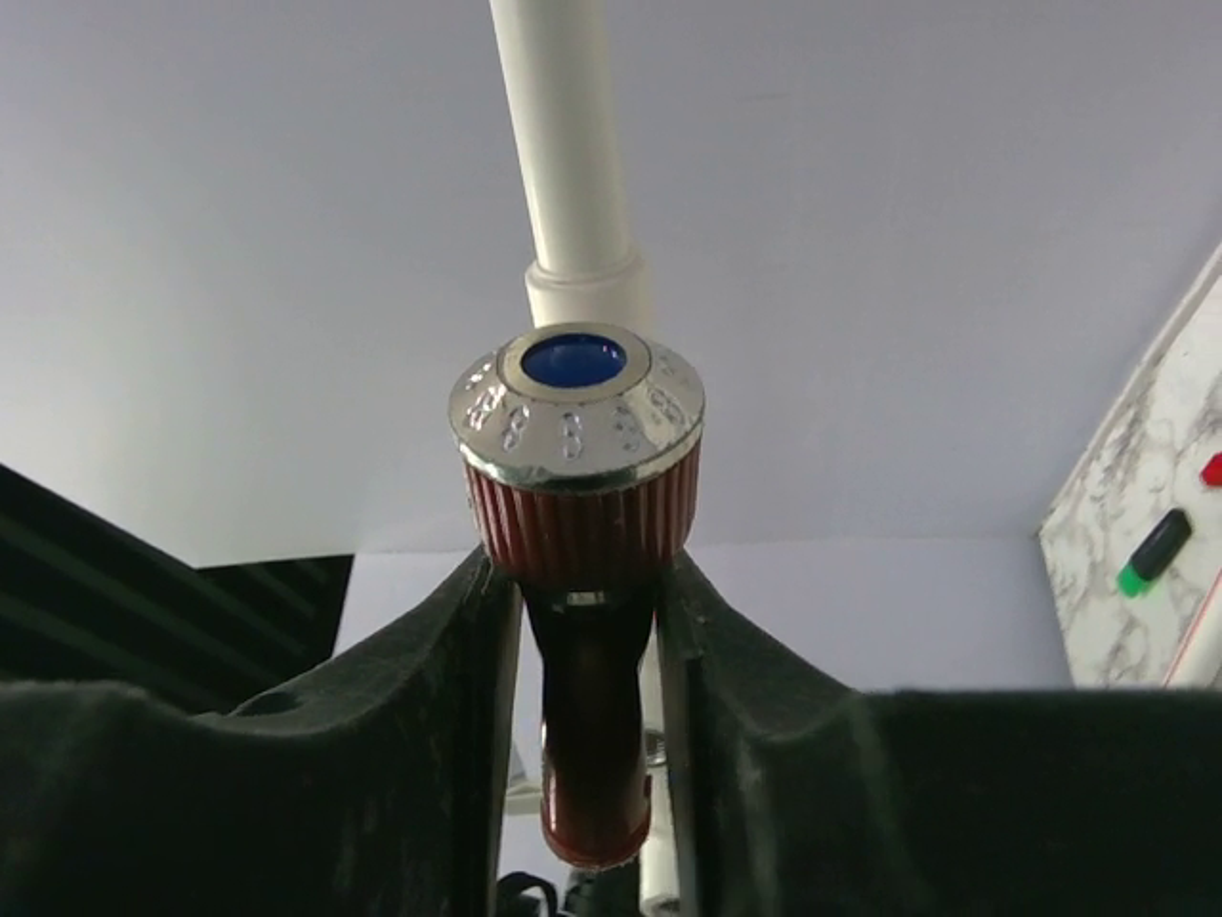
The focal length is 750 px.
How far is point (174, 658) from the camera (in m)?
2.238
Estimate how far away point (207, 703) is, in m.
2.351
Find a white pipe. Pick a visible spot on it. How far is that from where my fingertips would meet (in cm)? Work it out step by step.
Where the fingertips would meet: pixel (587, 562), depth ≈ 14.9 cm
White pipe: pixel (587, 276), depth ≈ 19.8 cm
Forward = object depth − fingertip depth = 19.8 − 14.9 = 4.9 cm
Right of the fingertips ≈ -0.2 cm
Down from the fingertips ≈ -6.9 cm
Total distance = √(forward² + right² + down²) = √(4.9² + (-0.2)² + (-6.9)²) = 8.5 cm
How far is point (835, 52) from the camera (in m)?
0.436
